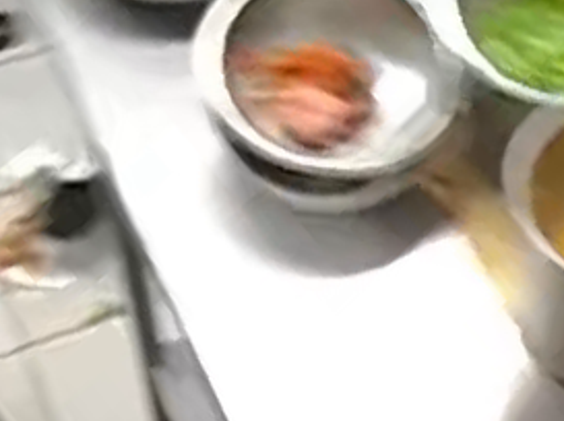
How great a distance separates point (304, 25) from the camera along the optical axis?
98.3cm

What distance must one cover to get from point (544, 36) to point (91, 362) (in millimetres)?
1223

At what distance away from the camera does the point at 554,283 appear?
33.34 inches

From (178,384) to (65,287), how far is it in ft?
1.40

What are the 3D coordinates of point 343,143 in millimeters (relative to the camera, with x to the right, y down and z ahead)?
(44, -48, 976)

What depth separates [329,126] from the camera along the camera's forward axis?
98.2 centimetres

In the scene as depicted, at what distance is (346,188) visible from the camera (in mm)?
965

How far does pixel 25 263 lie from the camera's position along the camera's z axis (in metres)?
2.21

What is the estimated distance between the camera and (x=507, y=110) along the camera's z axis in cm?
96.4

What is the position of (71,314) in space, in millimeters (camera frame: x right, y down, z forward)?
(-310, 153, 2035)

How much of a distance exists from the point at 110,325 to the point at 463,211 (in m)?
1.13

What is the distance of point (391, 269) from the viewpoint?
0.99 m

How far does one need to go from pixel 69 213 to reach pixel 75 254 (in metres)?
0.07

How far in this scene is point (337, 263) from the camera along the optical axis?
1.00 meters

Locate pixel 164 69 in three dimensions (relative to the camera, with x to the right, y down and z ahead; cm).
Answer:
(-9.6, -11.5, 111.6)

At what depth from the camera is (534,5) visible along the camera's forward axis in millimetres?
965

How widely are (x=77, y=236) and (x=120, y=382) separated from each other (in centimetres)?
22.4

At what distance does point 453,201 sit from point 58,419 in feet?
3.79
